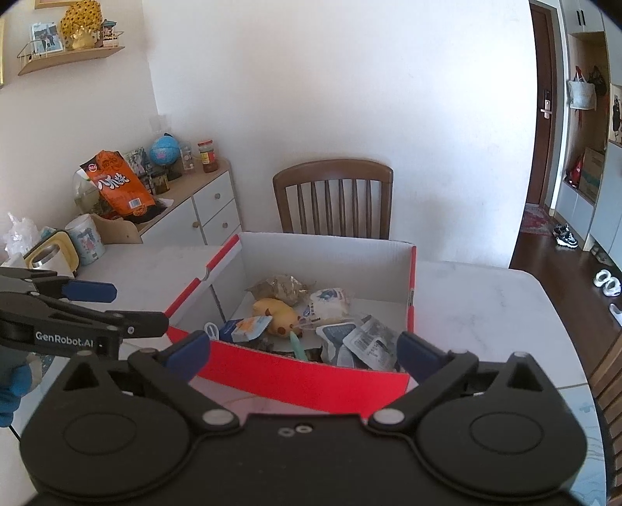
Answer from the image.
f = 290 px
How far away from the viewer does the surface at column 515, row 359 sit?
7.2cm

Range to the surface at column 202, row 233?
102.9cm

How far is the surface at column 445, row 97 from me, looking through this camera?
81.3cm

From the camera, how far is the mug at column 85, row 239?
63.6cm

Camera distance of the surface at column 337, row 118?
96.9cm

